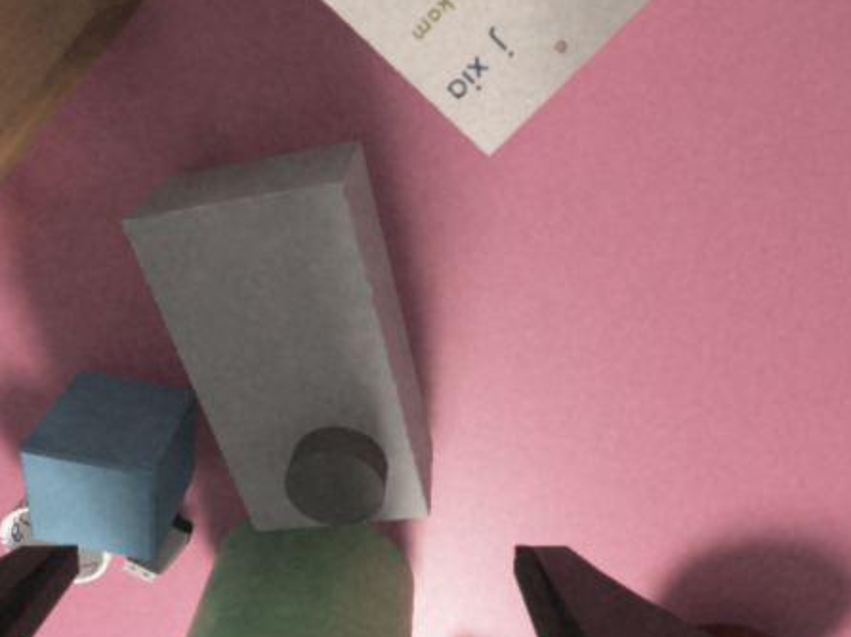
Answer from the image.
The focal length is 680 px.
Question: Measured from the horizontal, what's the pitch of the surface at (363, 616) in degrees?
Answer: Approximately 90°

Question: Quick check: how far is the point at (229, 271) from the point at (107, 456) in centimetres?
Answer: Approximately 7.8 centimeters

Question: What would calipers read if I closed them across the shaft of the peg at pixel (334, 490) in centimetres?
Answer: Approximately 3.0 centimeters

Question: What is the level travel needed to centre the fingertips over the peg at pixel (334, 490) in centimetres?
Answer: Approximately 6.0 centimeters

